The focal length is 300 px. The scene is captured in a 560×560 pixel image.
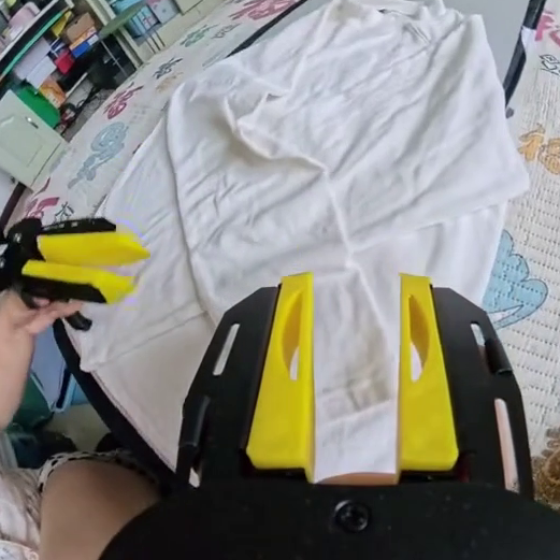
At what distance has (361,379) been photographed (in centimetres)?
27.8

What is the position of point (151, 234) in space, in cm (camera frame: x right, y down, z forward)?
(-20.7, -7.0, 46.7)

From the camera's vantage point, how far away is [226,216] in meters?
0.400

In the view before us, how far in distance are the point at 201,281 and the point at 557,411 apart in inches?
17.30

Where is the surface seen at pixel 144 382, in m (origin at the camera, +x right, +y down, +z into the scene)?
(-0.193, 0.137, 0.395)

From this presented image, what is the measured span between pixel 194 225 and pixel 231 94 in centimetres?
27.5

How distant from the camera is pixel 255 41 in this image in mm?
624

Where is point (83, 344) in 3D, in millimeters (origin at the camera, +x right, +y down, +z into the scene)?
(-349, 107, 477)

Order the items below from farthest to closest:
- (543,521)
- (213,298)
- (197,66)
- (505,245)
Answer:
(197,66), (213,298), (505,245), (543,521)

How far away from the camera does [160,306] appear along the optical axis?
0.407m

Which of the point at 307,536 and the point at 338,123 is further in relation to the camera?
the point at 338,123

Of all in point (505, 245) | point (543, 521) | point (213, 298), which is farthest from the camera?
point (213, 298)

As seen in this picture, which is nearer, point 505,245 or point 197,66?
point 505,245

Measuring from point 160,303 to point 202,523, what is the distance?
0.392m

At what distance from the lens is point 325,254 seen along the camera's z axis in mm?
329

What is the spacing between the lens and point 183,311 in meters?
0.388

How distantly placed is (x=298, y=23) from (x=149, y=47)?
2.610 meters

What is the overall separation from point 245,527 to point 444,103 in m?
0.451

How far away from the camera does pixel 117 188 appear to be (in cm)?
57.3

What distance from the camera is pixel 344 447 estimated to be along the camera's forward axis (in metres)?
0.266

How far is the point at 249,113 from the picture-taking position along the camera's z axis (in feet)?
1.530

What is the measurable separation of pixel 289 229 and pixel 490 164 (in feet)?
0.829

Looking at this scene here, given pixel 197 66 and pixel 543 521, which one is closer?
pixel 543 521
